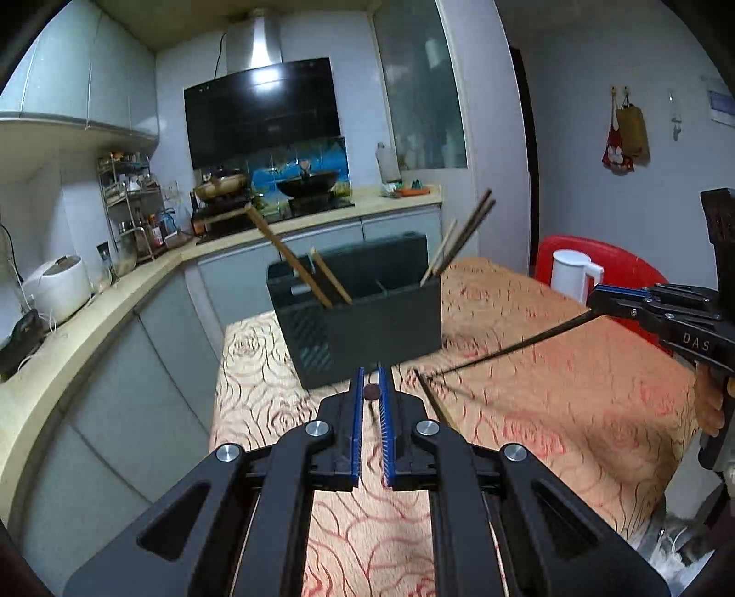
Pixel (443,283) is how far from the camera (centimetres)? Return JSON.
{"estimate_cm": 61.2}
what's the gap in depth from pixel (355,400) to pixel (398,254)
(Unit: centimetres) Return JSON.
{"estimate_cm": 27.2}
What's the distance between pixel (325,506) and pixel (443,283) (centimetres)? Return JSON.
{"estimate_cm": 50.6}
Tell me by how much pixel (543,174) is farther from the camera than pixel (261,99). (Unit: centimetres) Return JSON.
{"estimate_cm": 69.0}
